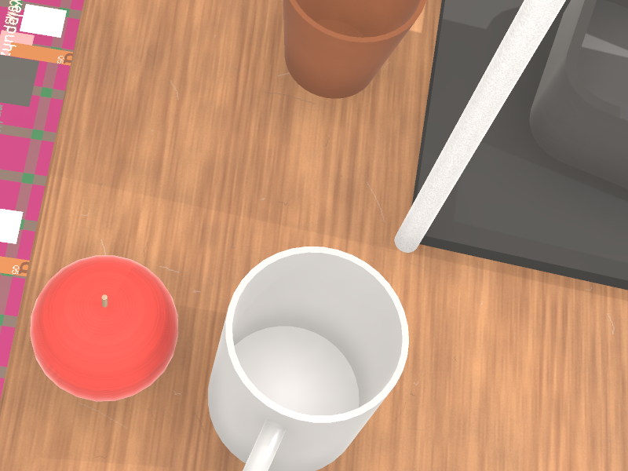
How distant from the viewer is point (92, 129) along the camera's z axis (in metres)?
0.651

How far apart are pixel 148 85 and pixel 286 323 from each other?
0.535 ft

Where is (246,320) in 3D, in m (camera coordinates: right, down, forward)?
(-0.033, 0.042, 0.582)

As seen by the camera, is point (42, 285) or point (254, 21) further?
point (254, 21)

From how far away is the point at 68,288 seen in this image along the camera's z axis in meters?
0.547

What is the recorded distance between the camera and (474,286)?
2.128ft

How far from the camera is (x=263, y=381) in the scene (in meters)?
0.603

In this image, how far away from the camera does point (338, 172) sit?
0.664 m

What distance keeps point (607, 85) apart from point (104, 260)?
12.75 inches

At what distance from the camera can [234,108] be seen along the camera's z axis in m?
0.670

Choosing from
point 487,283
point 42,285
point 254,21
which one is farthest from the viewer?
point 254,21

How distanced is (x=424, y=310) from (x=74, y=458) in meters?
0.200

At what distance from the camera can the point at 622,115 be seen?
2.040 ft

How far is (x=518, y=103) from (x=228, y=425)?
0.870ft

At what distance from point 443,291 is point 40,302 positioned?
0.722 ft

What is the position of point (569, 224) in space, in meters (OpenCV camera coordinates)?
(0.144, -0.006, 0.660)

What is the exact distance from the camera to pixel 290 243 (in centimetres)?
64.2

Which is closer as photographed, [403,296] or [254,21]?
[403,296]

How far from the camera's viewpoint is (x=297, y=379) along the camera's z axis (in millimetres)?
607

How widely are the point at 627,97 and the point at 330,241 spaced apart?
8.03 inches

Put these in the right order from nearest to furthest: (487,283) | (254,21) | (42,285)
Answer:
1. (42,285)
2. (487,283)
3. (254,21)

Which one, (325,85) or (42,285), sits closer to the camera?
(42,285)

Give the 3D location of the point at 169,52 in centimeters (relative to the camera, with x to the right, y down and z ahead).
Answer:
(-8.3, -10.6, 67.8)
